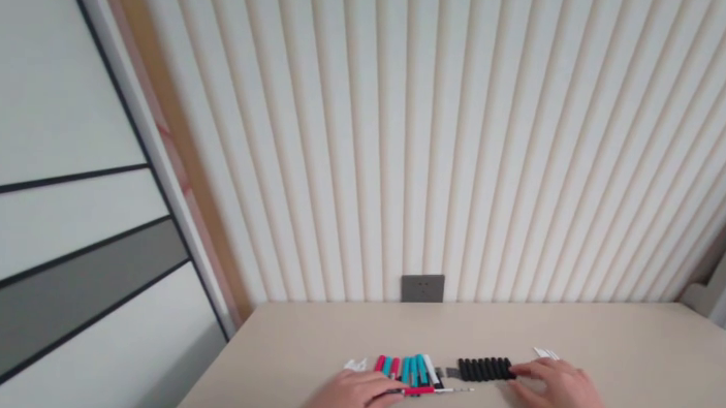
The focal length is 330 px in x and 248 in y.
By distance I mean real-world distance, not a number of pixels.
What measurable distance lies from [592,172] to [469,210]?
223 mm

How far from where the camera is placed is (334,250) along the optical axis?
0.630m

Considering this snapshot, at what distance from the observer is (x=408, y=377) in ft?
1.369

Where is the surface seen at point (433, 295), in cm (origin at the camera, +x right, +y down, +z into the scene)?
(14.5, 25.3, 64.1)

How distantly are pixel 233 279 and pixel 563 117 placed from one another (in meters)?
0.699

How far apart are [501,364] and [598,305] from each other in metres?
0.370

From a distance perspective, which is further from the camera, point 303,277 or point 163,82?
point 303,277

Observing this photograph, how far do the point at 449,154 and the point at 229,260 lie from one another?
480 millimetres

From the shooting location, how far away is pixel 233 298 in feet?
2.299

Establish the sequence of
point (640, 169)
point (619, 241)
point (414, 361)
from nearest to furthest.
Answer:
point (414, 361), point (640, 169), point (619, 241)

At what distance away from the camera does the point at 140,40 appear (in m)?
0.528

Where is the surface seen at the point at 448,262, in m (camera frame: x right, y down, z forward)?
(0.166, 0.151, 0.613)

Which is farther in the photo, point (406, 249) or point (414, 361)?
point (406, 249)

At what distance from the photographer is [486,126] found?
0.521 m

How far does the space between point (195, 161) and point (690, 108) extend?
0.769 m

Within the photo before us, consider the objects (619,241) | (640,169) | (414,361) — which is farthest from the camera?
(619,241)

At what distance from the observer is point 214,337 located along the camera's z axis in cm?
65.9

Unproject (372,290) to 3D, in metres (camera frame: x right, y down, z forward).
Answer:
(0.017, 0.238, 0.659)

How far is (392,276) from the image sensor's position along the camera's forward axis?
0.638m

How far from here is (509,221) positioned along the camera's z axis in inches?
22.46

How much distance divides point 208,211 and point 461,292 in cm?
51.1

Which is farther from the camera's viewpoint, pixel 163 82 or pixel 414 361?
pixel 163 82

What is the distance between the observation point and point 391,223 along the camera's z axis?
0.596 meters
